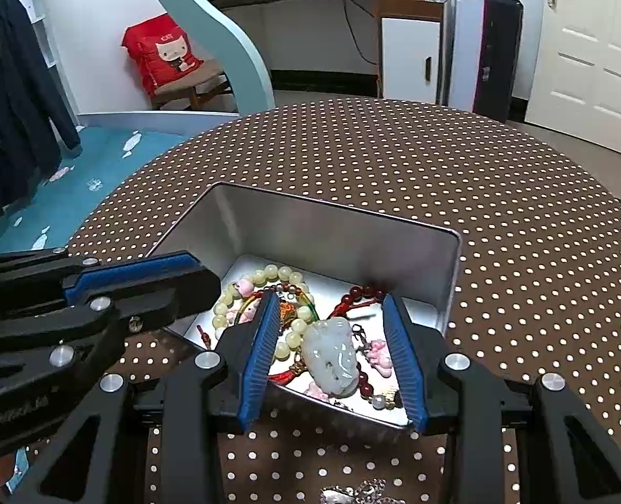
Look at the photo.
camera range gap the spot at pixel 48,192 over the spot at pixel 223,201 (mm):
710
camera range gap the spot at pixel 87,9 over the spot at pixel 142,409 (mm):
924
camera range gap the spot at pixel 233,98 over the spot at pixel 90,137 (mm):
612
sensor-to-spot at pixel 600,127 distance (mm):
1334
